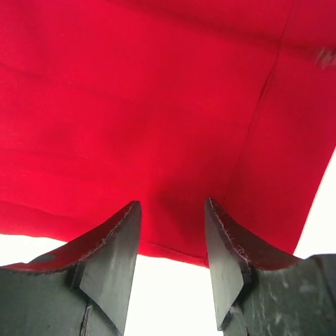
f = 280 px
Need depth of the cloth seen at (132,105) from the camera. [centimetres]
15.1 centimetres.

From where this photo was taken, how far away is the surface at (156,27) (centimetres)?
It's 13.3 centimetres away.

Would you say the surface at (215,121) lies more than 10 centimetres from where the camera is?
yes

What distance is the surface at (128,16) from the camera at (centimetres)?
About 13.4 centimetres from the camera.

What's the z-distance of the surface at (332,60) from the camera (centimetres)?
The surface at (332,60) sits about 12.4 centimetres away.

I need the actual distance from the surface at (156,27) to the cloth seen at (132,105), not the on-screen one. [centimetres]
The distance is about 4.1 centimetres.

